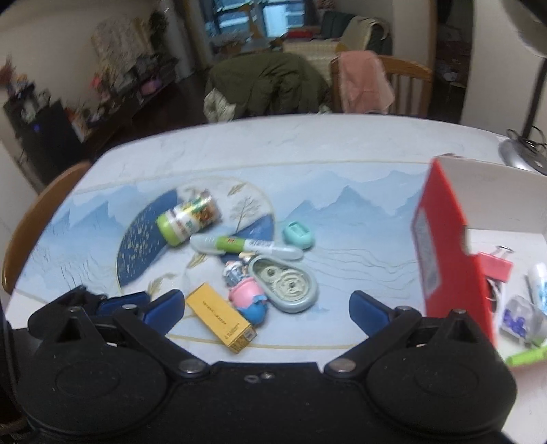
Who's closer to the camera, the spot at x=161, y=40 or the spot at x=376, y=309?
Answer: spot at x=376, y=309
Give the depth of the spot at x=89, y=253 relative to the camera. (in centimetres) Number only.
Answer: 35.8
Is the spot at x=343, y=224 more distant from the camera than 70 cm? True or false?
Answer: false
Let me know the depth of the spot at x=346, y=268. (in centimetres) Number only.
Answer: 27.4
What is the distance between the camera and the spot at x=301, y=116 in centimetres? Number only.
Answer: 51.4
Using depth, how far is the spot at x=89, y=253 from the spot at x=301, y=116 in centimetres? Number only.
Answer: 50.3
What's the depth of the spot at x=170, y=79 in this frame in centimetres? Number only.
Answer: 336.7
Based on this photo, what's the distance between the spot at x=346, y=268 and the spot at x=170, y=79 in centimetres? Number only.
Answer: 434.6
